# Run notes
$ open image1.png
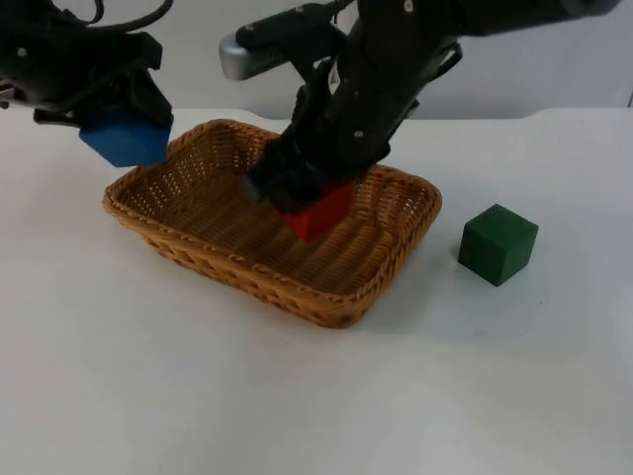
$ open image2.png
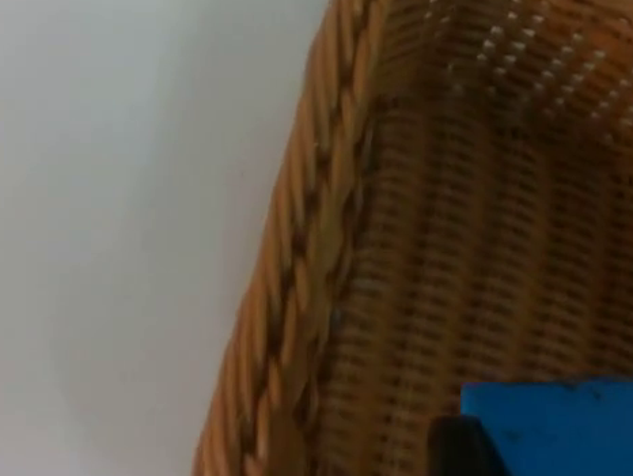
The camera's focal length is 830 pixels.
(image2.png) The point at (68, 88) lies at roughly 257 millimeters from the camera.
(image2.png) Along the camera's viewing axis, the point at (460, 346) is 261 millimeters out.
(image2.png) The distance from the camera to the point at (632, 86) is 267 millimeters.
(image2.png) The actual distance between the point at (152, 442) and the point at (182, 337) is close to 31 millimeters.
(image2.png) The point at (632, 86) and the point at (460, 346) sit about 100 millimeters from each other.
